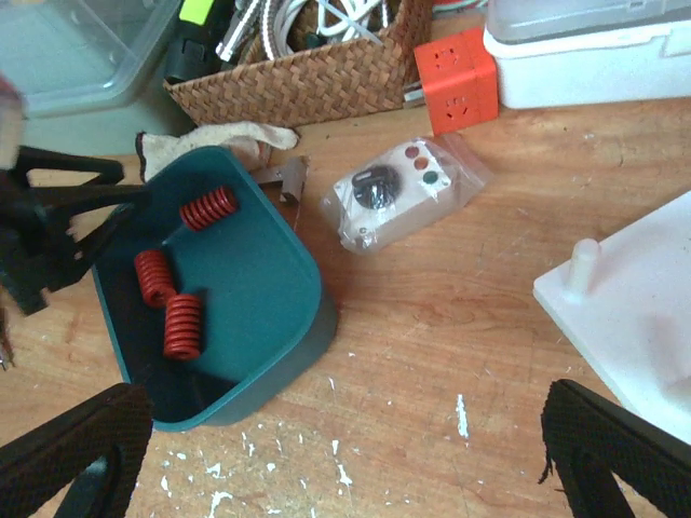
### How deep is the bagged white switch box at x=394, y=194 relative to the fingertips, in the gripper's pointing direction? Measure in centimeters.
24.3 centimeters

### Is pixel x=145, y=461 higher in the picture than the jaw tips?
no

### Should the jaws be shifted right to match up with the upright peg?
yes

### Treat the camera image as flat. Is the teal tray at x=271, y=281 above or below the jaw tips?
above

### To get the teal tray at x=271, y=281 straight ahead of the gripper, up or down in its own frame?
down

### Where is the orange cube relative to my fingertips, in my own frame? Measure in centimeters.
right: 8.7 centimeters; up: 4.7 centimeters; forward: 29.9 centimeters

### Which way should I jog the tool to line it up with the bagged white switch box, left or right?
right

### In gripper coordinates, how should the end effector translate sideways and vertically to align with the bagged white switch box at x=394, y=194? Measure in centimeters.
right: 3.5 centimeters; down: 3.1 centimeters

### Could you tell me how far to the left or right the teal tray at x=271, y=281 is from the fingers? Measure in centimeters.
left: 6.9 centimeters

